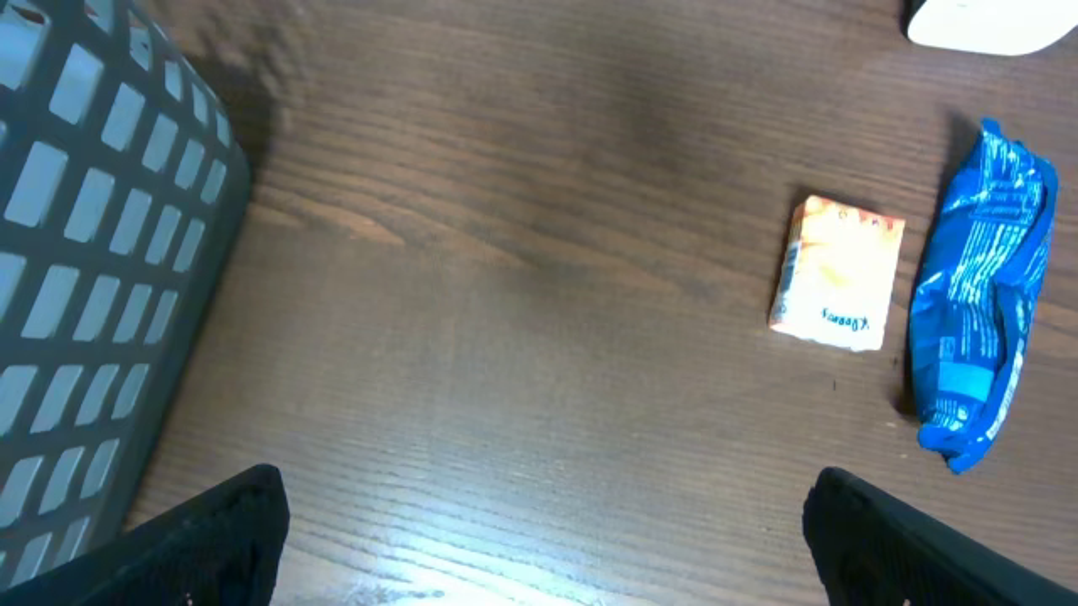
Prompt: What size is the blue packet along its longest edge?
Response: 175mm.

